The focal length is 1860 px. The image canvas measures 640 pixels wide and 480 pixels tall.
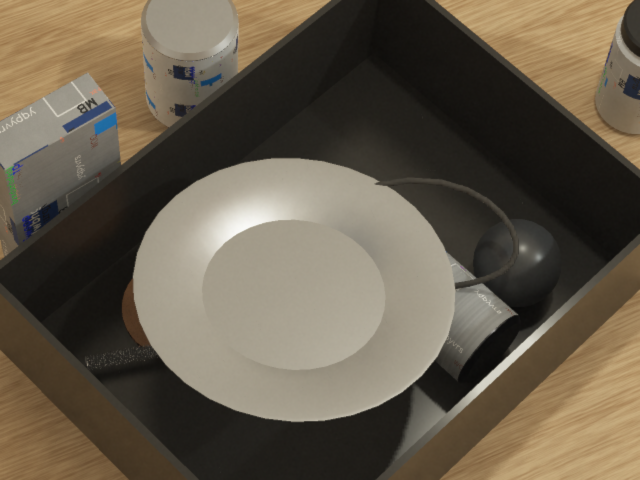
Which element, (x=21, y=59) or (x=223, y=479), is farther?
(x=21, y=59)

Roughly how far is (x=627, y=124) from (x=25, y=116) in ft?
1.628

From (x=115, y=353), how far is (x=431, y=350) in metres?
0.243

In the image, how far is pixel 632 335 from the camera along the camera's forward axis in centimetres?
142.0

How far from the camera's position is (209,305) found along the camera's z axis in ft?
4.293

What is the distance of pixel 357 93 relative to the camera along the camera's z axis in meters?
1.511

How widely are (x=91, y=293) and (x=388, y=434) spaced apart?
0.250 metres

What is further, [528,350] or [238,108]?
[238,108]

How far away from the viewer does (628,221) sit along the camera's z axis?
1.398 metres

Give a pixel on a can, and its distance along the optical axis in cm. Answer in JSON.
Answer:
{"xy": [187, 53], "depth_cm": 139.3}

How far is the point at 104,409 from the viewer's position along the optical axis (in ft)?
4.155

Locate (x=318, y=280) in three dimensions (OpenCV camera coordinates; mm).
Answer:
(-1, 29, 1329)

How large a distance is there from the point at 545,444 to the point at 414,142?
273 mm

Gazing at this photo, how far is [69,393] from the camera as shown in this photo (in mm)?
1313

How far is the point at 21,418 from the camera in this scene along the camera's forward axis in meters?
1.364

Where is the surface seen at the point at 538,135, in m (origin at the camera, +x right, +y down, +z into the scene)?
(0.166, -0.080, 1.416)

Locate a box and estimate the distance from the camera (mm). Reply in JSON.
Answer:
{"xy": [54, 156], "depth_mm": 1286}

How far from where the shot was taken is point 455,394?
1.386 meters

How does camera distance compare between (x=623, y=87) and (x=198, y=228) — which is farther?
(x=623, y=87)
